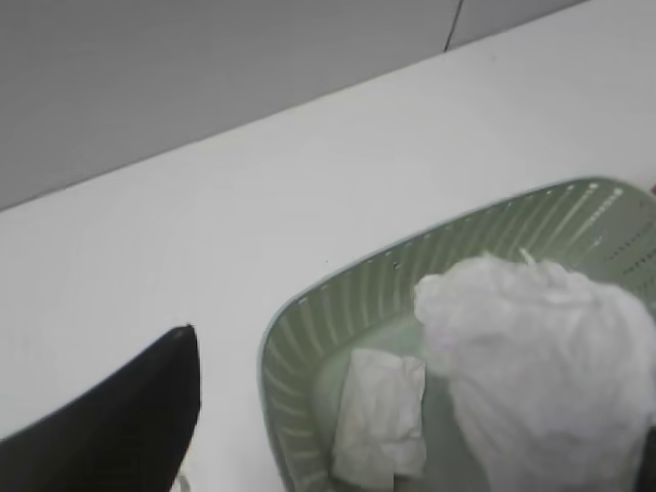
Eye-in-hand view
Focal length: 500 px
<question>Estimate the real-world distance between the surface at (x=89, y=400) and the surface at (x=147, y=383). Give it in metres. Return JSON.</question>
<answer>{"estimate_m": 0.009}</answer>
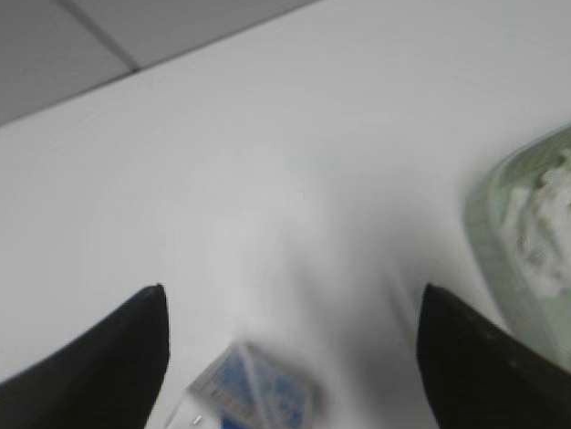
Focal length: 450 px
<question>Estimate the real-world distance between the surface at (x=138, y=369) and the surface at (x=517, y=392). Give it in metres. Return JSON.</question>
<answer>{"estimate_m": 0.074}</answer>
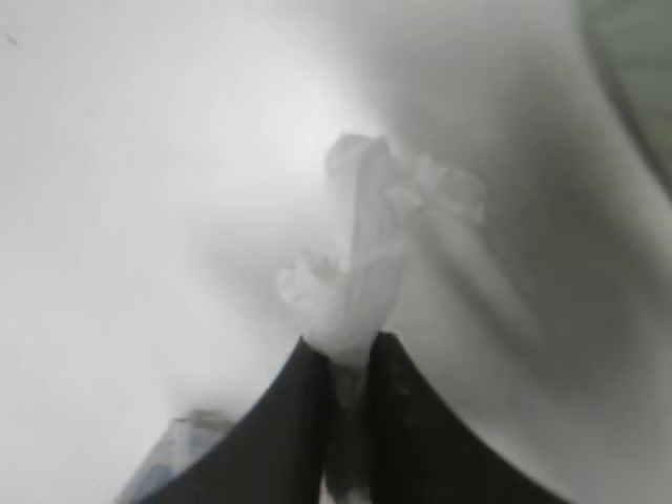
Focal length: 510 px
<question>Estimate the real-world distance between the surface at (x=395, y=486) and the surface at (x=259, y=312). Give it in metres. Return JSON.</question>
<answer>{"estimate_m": 0.148}</answer>
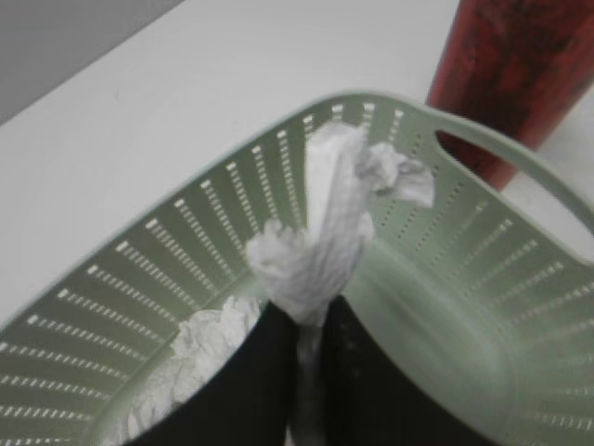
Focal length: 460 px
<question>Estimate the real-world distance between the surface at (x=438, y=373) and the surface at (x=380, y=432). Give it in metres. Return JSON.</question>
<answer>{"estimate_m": 0.207}</answer>
